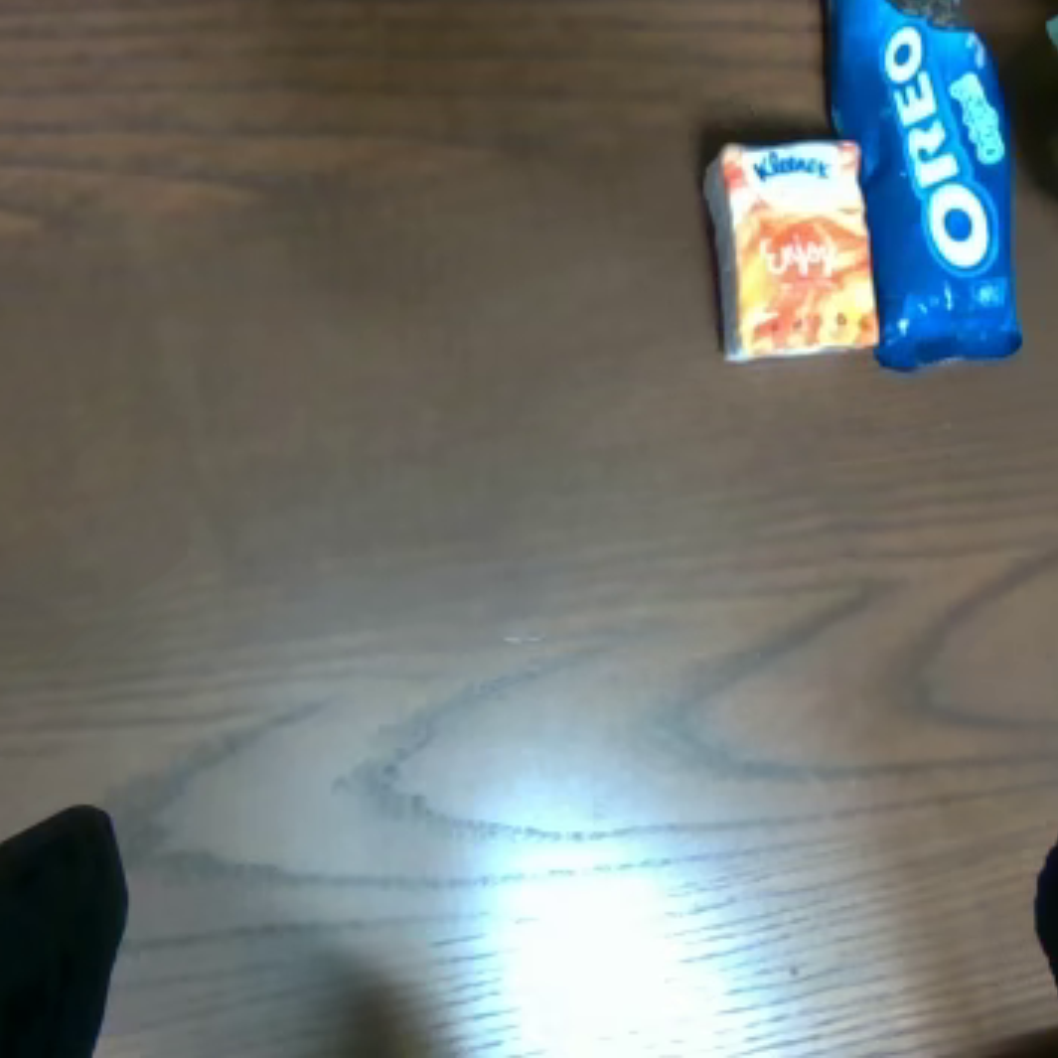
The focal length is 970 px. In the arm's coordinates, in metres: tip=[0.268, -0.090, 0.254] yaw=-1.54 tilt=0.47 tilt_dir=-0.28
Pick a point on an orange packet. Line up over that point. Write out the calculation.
Orange packet: at (779, 189)
Going straight down, the gripper lands at: (463, 605)
Error right in the picture ≈ 0.108 m
Error up in the picture ≈ 0.149 m
Picture right, in the arm's axes = (cos(yaw), sin(yaw)) = (cos(-1.54), sin(-1.54)) = (0.031, -1.000)
Picture up, in the arm's axes = (-sin(yaw), cos(yaw)) = (1.000, 0.031)
Move = error right × picture right + error up × picture up = 0.108 × (0.031, -1.000) + 0.149 × (1.000, 0.031) = (0.152, -0.103) m
Goal = tip + move = (0.268, -0.090) + (0.152, -0.103) = (0.420, -0.193) m
Length of the move = √(0.152² + (-0.103)²) = 0.184 m
Lined up already (within 0.02 m)? 0.184 ≥ 0.02, so no
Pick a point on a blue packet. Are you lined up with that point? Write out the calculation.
Blue packet: at (916, 87)
Going straight down, the gripper lands at: (463, 605)
Error right in the picture ≈ 0.155 m
Error up in the picture ≈ 0.184 m
Picture right, in the arm's axes = (cos(yaw), sin(yaw)) = (cos(-1.54), sin(-1.54)) = (0.031, -1.000)
Picture up, in the arm's axes = (-sin(yaw), cos(yaw)) = (1.000, 0.031)
Move = error right × picture right + error up × picture up = 0.155 × (0.031, -1.000) + 0.184 × (1.000, 0.031) = (0.189, -0.149) m
Goal = tip + move = (0.268, -0.090) + (0.189, -0.149) = (0.457, -0.239) m
Length of the move = √(0.189² + (-0.149)²) = 0.241 m
Lined up (within 0.02 m)? 0.241 ≥ 0.02, so no
